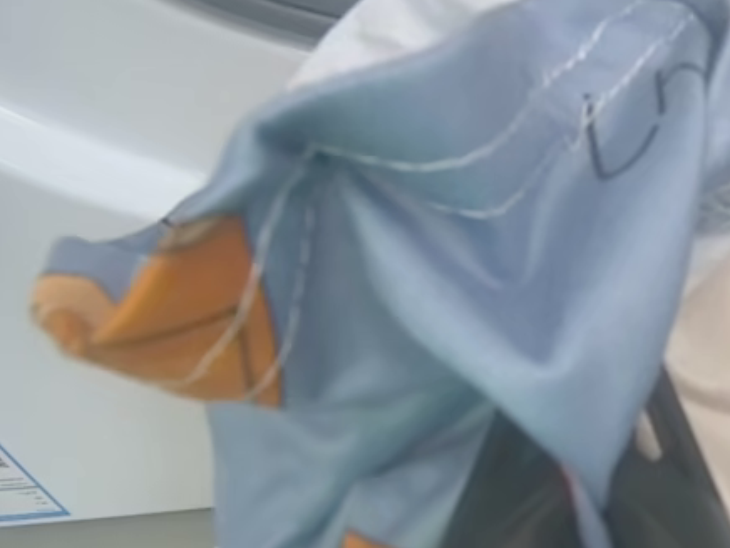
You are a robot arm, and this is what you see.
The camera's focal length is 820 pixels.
the point at 148,106 z distance from camera (m):
0.305
camera-nearest of the point at 729,416 and the point at 148,473:
point at 729,416
range to the point at 161,56 (m):
0.291
more remote of the point at 141,444 and the point at 181,134:
point at 141,444
